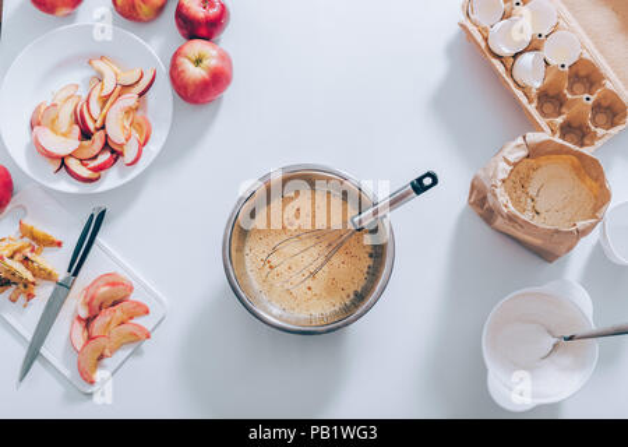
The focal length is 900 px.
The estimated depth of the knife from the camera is 105.7 centimeters.
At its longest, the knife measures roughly 22.6 centimeters.
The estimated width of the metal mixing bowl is 18.7 centimeters.
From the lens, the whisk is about 102.4 centimeters away.
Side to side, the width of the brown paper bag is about 15.0 centimeters.
